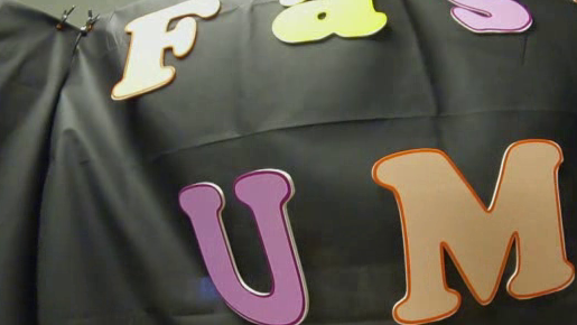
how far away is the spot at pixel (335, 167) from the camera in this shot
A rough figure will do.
0.59 m
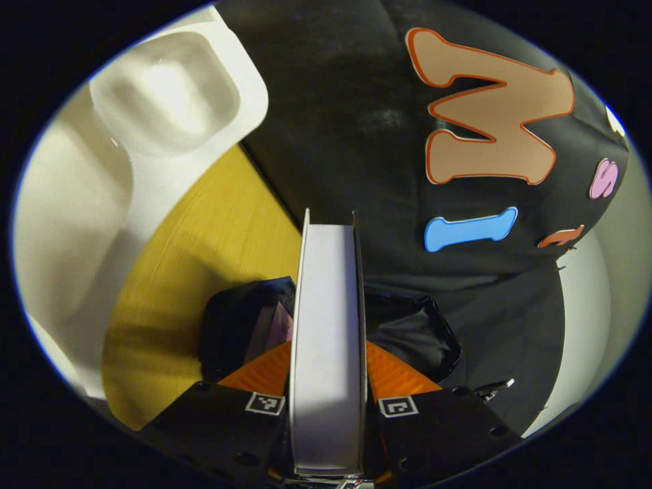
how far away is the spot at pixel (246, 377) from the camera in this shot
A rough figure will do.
0.08 m
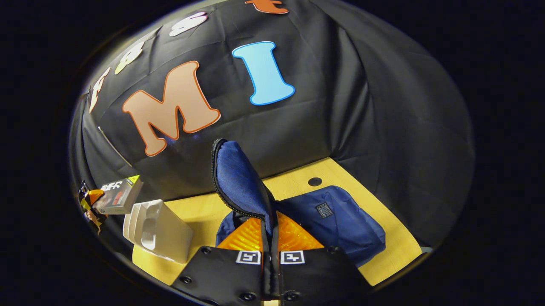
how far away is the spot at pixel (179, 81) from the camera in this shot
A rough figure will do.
0.33 m
